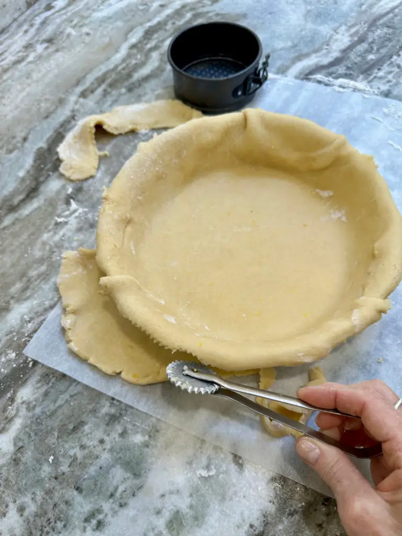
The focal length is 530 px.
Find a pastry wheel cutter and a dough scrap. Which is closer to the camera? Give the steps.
Pastry wheel cutter: pixel (232, 389), depth ≈ 33.5 cm
Dough scrap: pixel (109, 327), depth ≈ 39.2 cm
Depths: 33.5 < 39.2
Answer: pastry wheel cutter
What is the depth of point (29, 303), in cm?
42.6
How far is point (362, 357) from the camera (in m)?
0.386
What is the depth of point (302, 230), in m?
0.423
